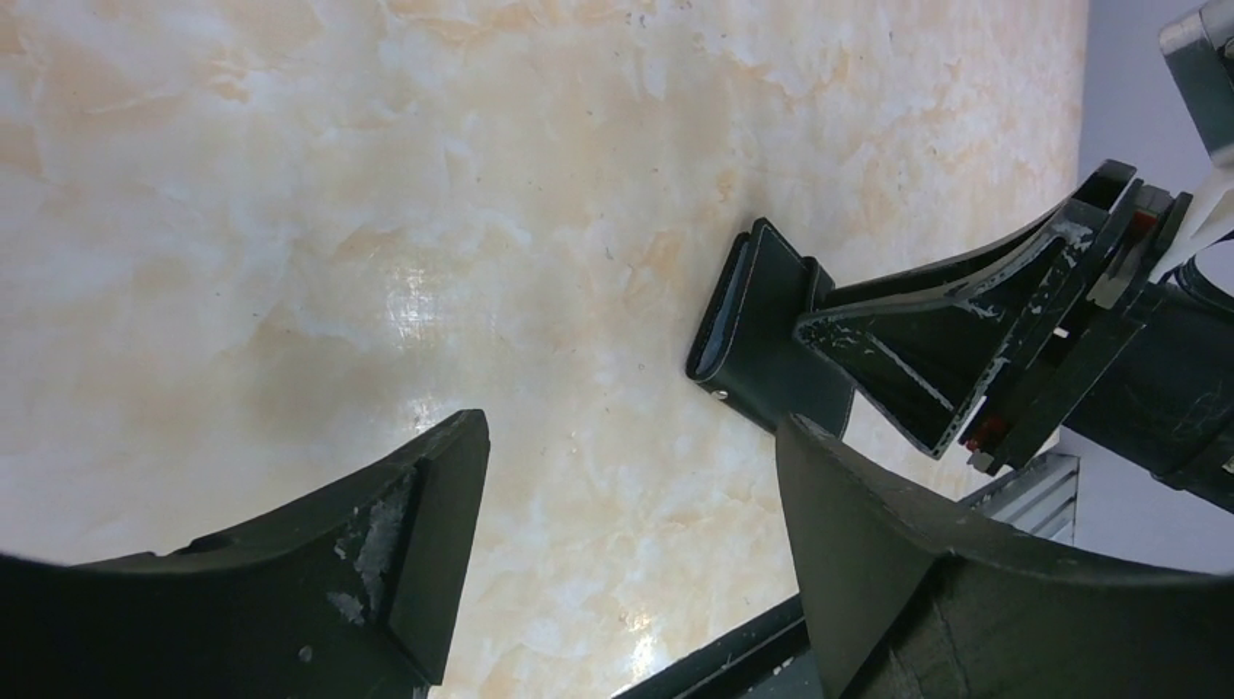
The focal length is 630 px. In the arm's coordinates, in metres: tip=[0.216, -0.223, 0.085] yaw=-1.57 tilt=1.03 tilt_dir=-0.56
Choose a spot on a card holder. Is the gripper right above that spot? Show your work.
Card holder: pixel (758, 328)
Where the gripper would land: (479, 400)
Gap right in the image ≈ 0.123 m
Gap up in the image ≈ 0.023 m
Image right, in the arm's axes = (cos(yaw), sin(yaw)) = (cos(-1.57), sin(-1.57)) = (0.001, -1.000)
Image up, in the arm's axes = (-sin(yaw), cos(yaw)) = (1.000, 0.001)
Move = gap right × image right + gap up × image up = 0.123 × (0.001, -1.000) + 0.023 × (1.000, 0.001) = (0.023, -0.123) m
New position = tip + move = (0.216, -0.223) + (0.023, -0.123) = (0.239, -0.346) m
Length of the move = √(0.023² + (-0.123)²) = 0.125 m
Lined up (within 0.02 m)? 0.125 ≥ 0.02, so no
